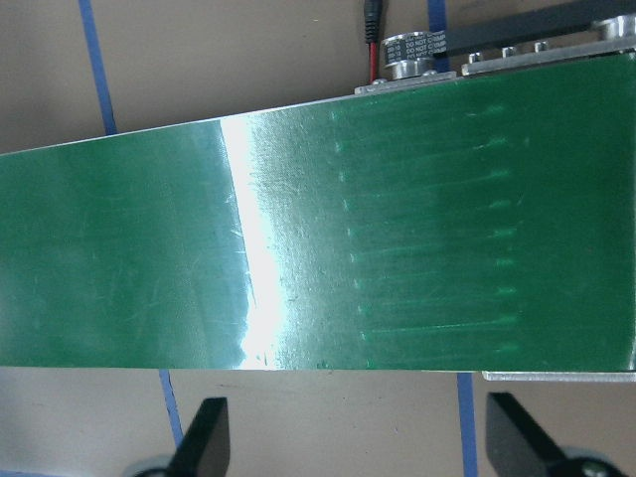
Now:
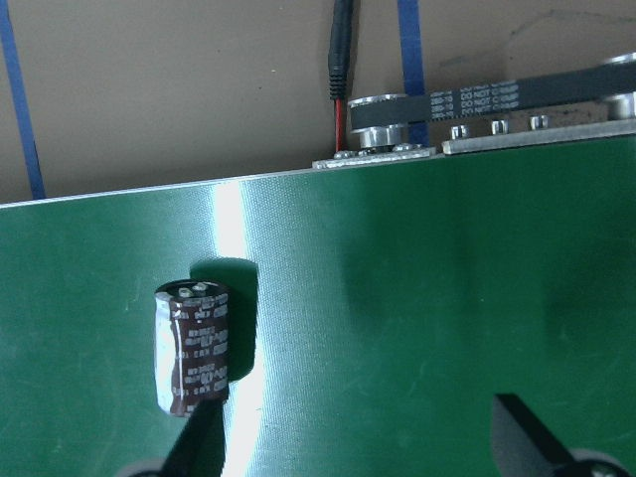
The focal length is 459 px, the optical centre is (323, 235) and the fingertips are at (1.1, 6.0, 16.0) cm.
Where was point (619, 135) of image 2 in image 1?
[605, 53]
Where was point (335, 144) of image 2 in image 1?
[370, 79]
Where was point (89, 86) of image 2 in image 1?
[156, 41]
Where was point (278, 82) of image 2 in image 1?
[320, 30]
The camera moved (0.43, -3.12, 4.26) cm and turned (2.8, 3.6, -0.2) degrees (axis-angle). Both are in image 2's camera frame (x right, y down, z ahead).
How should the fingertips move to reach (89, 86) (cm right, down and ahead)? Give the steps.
Match in image 1: (156, 41)
Lens distortion: small
Without the rotation = (156, 41) rotated by (-2.8, -3.6, 0.2) degrees = (127, 62)
Disparity in x = 127 − 89 = 38 px
Pixels from centre = 127 − 323 = -196 px
Depth = (focal length × move right − pixels from centre × move ahead) ÷ disparity = (459 × 0.43 − (-196) × 4.26) ÷ 38 = (197.37 − (-834.96)) ÷ 38 = 1032.33 ÷ 38 = 27.2 cm
Right of the camera = (x − centre x) × depth ÷ focal length = (89 − 323) × 27.2 ÷ 459 = -13.9 cm
Down from the camera = (y − centre y) × depth ÷ focal length = (86 − 235) × 27.2 ÷ 459 = -8.8 cm
From the fingertips = (right, down, depth) − fingertips = (-13.9, -8.8, 27.2) − (1.1, 6.0, 16.0) = (-15.0, -14.8, 11.2) cm
Would closing now pinch that exact spot? no
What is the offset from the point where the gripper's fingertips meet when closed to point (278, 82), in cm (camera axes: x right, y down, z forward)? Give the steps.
Match in image 1: (320, 30)
Lens distortion: small
Without the rotation = (320, 30) rotated by (-2.8, -3.6, 0.2) degrees = (292, 56)
Disparity in y = 56 − 82 = -26 px
Pixels from centre = 56 − 235 = -179 px
Depth = (focal length × move down − pixels from centre × move ahead) ÷ disparity = (459 × (-3.12) − (-179) × 4.26) ÷ (-26) = (-1432.08 − (-762.54)) ÷ (-26) = -669.54 ÷ (-26) = 25.8 cm
Right of the camera = (x − centre x) × depth ÷ focal length = (278 − 323) × 25.8 ÷ 459 = -2.5 cm
Down from the camera = (y − centre y) × depth ÷ focal length = (82 − 235) × 25.8 ÷ 459 = -8.6 cm
From the fingertips = (right, down, depth) − fingertips = (-2.5, -8.6, 25.8) − (1.1, 6.0, 16.0) = (-3.6, -14.6, 9.8) cm
Would closing now pinch that exact spot? no
